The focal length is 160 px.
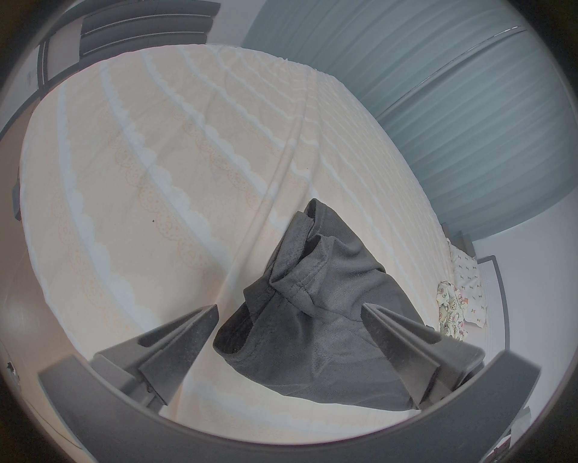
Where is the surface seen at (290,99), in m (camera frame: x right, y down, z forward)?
(0.006, -0.287, 0.278)

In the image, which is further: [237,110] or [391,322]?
[237,110]

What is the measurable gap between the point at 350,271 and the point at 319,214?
2.83 inches

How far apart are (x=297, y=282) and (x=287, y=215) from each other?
7.3 cm

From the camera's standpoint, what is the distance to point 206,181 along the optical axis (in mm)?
132

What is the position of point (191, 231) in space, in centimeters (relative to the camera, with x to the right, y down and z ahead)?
(-7.7, 0.0, 11.3)

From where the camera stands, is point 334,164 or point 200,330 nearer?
point 200,330

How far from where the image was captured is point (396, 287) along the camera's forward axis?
21.3cm

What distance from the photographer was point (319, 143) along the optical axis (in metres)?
0.255

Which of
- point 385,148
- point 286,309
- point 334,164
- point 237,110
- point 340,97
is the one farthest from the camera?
point 385,148

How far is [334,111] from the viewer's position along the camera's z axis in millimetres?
400

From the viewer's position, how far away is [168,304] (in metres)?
0.087

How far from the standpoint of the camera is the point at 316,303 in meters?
0.128

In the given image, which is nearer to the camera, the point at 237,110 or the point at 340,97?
the point at 237,110

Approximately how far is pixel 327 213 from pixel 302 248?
0.059 metres

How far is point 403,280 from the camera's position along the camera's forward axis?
0.283 metres

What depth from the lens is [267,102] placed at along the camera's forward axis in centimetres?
23.4

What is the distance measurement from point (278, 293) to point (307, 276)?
2.7cm

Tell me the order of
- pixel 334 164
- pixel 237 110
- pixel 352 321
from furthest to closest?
pixel 334 164
pixel 237 110
pixel 352 321

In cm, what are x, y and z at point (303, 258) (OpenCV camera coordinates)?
(1.3, 2.3, 13.1)

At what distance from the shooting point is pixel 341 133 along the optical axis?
13.70 inches

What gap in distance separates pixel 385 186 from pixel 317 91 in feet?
1.269

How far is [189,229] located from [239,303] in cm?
7.0
